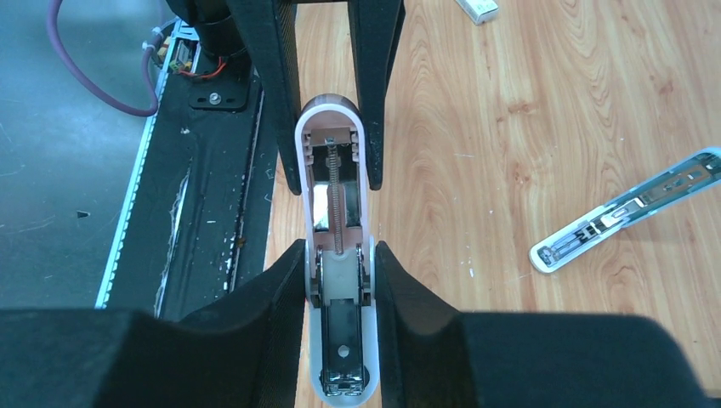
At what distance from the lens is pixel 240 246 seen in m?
0.384

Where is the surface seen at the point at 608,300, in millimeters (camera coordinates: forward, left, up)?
(356, -247, -97)

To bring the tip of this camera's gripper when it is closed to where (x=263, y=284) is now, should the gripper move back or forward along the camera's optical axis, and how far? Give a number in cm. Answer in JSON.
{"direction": "back", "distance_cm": 5.3}

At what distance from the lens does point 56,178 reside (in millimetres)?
410

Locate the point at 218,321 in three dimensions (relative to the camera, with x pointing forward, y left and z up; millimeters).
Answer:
(70, 27, -23)

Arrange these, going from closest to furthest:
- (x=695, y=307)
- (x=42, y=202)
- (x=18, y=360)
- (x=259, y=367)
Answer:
(x=18, y=360)
(x=259, y=367)
(x=695, y=307)
(x=42, y=202)

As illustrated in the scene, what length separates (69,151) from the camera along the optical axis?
0.421 m

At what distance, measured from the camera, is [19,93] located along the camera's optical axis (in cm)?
45.1

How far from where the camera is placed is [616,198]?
35.4 cm

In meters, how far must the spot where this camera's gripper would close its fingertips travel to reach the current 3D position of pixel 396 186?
0.261

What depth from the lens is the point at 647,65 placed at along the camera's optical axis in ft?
1.485

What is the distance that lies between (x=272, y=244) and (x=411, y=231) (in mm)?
147

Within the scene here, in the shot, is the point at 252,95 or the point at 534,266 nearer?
the point at 534,266

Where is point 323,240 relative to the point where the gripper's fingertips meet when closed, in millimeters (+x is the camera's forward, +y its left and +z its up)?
(-19, 6, 6)

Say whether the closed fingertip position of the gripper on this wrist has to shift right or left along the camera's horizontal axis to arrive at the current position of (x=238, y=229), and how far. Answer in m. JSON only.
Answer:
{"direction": "left", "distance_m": 0.121}

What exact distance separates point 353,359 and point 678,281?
0.395 m

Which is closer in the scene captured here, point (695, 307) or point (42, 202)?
point (695, 307)

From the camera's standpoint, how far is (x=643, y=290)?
35.9cm

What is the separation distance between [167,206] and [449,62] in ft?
1.230

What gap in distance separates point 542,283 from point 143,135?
0.468m

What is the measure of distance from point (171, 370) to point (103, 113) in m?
0.506

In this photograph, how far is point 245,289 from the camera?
0.093 metres

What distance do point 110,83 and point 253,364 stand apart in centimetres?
52.1

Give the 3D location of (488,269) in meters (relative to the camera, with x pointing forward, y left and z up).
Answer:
(0.369, -0.133, -0.069)

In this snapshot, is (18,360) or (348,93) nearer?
(18,360)

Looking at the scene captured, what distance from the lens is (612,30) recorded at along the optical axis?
47.3 cm

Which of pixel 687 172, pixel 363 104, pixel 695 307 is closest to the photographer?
pixel 363 104
